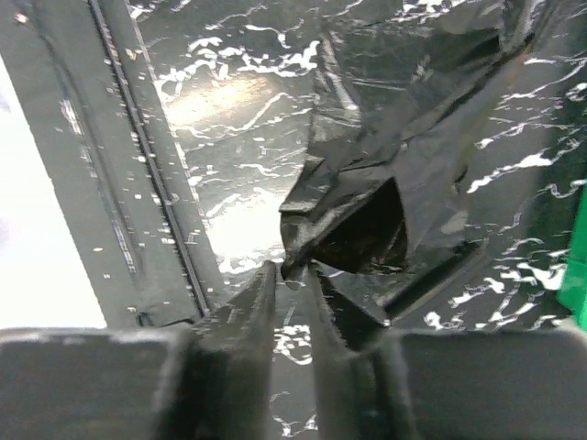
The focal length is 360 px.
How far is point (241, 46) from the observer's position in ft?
1.265

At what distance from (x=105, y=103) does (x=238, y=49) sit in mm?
165

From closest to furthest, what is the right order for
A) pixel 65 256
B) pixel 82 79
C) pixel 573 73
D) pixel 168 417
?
pixel 168 417 < pixel 573 73 < pixel 82 79 < pixel 65 256

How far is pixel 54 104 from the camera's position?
0.408 metres

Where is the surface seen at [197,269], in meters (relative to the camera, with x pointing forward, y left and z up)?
(0.427, 0.118, -0.055)

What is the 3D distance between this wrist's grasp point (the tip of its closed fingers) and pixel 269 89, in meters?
0.292

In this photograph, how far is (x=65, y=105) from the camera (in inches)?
16.05

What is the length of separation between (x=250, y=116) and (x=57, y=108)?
0.226m

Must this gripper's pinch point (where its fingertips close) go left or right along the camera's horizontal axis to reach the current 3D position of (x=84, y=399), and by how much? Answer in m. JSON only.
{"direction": "left", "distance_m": 0.017}

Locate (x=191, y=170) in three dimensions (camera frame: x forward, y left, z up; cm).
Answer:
(40.7, 12.0, 6.0)

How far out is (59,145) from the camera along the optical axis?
413 millimetres

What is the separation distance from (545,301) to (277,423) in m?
0.337

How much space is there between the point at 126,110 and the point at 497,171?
0.414 m

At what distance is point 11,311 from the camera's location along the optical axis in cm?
44.8

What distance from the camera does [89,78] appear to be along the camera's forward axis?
1.321 ft

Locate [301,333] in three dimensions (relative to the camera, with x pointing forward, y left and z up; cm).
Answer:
(41.6, -0.5, -12.7)

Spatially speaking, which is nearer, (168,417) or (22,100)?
(168,417)

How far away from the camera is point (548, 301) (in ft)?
1.263

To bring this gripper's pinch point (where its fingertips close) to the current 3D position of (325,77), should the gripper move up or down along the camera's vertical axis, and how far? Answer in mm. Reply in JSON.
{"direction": "up", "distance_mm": 175}

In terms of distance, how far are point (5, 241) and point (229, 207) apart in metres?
0.286

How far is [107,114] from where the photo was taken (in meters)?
0.406

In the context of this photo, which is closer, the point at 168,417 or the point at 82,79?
the point at 168,417

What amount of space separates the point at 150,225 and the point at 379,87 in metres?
0.297

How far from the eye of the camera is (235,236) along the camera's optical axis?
16.18 inches

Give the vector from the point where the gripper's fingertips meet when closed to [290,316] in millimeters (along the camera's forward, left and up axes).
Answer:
(266, 6, -88)

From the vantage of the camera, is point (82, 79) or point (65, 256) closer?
point (82, 79)

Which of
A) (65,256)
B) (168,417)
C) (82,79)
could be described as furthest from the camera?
(65,256)
